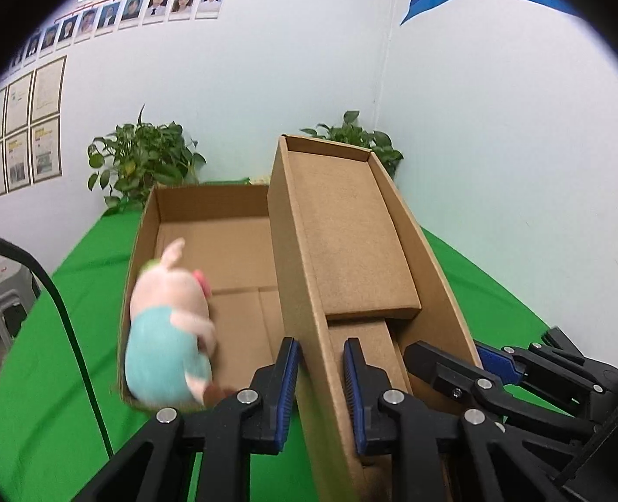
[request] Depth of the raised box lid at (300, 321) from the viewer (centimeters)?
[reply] Depth: 12.4 cm.
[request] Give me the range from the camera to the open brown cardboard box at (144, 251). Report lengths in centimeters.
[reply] The camera is 35.8 cm from the open brown cardboard box at (144, 251).
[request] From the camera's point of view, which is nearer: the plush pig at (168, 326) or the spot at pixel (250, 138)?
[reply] The plush pig at (168, 326) is closer to the camera.
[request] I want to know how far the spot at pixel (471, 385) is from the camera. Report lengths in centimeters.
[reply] 8.9 cm or so.
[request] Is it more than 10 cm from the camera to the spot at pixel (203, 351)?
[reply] yes
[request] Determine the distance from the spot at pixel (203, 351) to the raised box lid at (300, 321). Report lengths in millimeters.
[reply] Looks like 182 mm.
